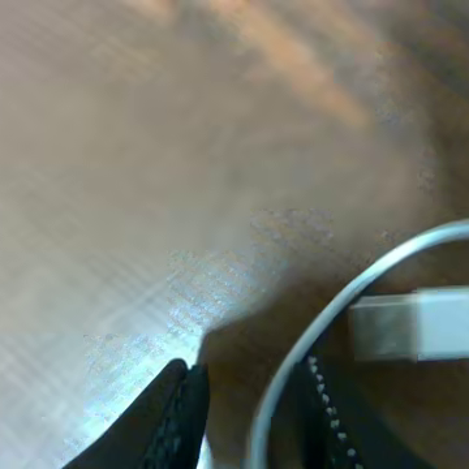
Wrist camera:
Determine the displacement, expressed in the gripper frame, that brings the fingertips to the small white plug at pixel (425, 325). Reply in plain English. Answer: From the current fingertip position, the small white plug at pixel (425, 325) is reached by moving 0.039 metres right, 0.013 metres up and 0.004 metres forward.
